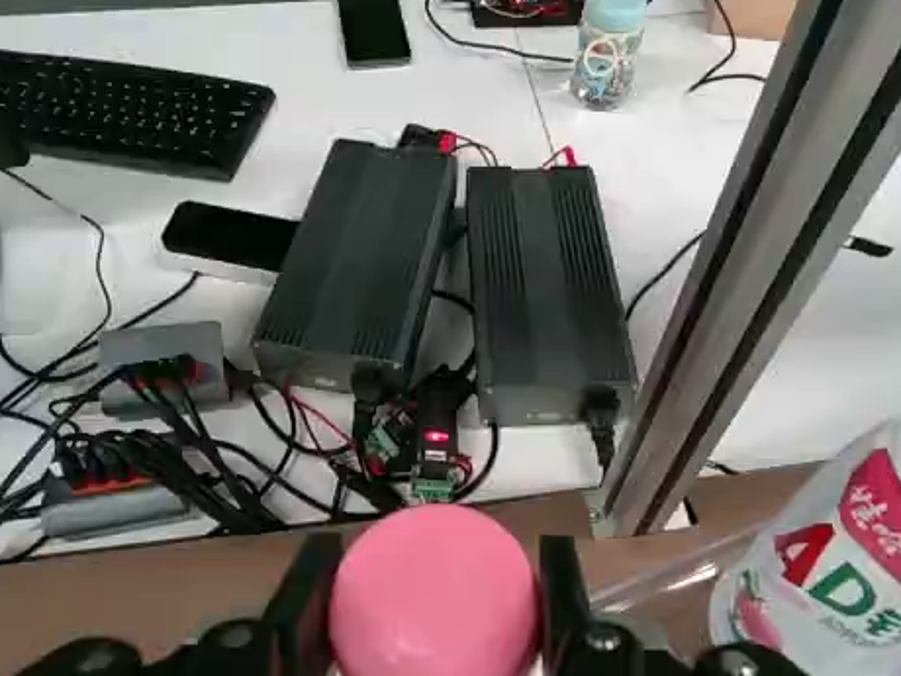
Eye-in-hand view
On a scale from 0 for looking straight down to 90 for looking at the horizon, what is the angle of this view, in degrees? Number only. 35
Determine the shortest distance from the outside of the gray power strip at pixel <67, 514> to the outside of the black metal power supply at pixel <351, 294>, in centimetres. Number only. 11
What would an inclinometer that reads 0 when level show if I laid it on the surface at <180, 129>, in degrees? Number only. 2
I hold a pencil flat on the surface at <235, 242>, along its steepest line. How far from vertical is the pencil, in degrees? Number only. 88
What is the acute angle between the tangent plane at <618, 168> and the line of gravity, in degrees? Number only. 90
